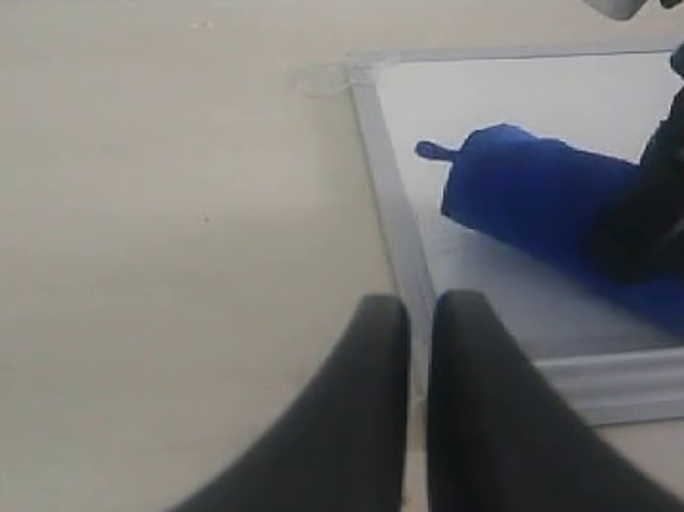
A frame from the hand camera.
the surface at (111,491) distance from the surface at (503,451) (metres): 0.288
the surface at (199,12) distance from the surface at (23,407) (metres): 0.353
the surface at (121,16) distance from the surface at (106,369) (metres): 0.332
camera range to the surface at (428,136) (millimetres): 514
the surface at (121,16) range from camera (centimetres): 64.3
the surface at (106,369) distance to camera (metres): 0.390
